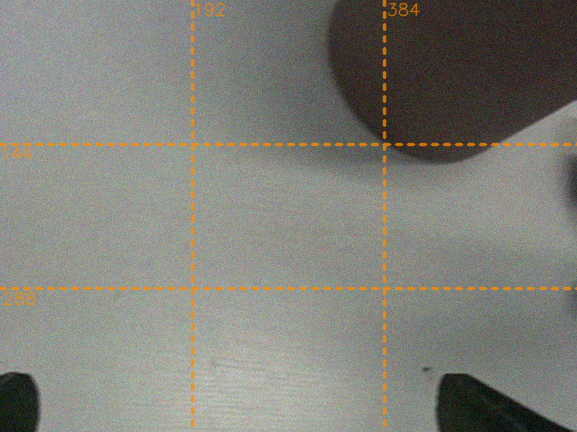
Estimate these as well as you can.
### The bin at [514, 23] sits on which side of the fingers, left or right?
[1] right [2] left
1

